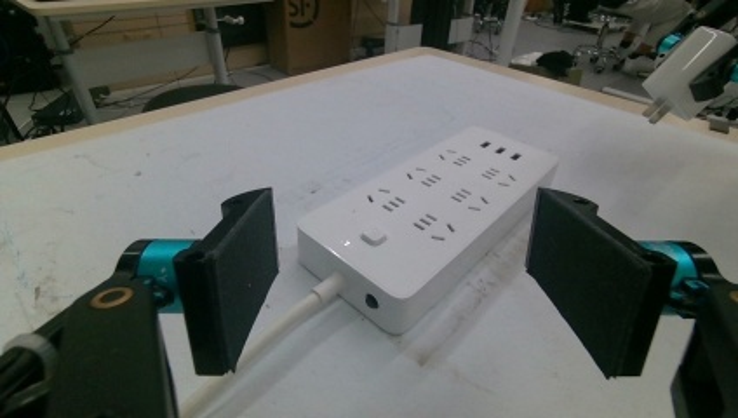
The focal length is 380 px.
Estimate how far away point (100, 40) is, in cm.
182.4
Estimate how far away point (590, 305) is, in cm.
8.2
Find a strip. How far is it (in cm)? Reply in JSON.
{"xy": [427, 223], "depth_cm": 23.3}
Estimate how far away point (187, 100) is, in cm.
101.2
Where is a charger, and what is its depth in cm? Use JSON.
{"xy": [688, 74], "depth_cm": 26.5}
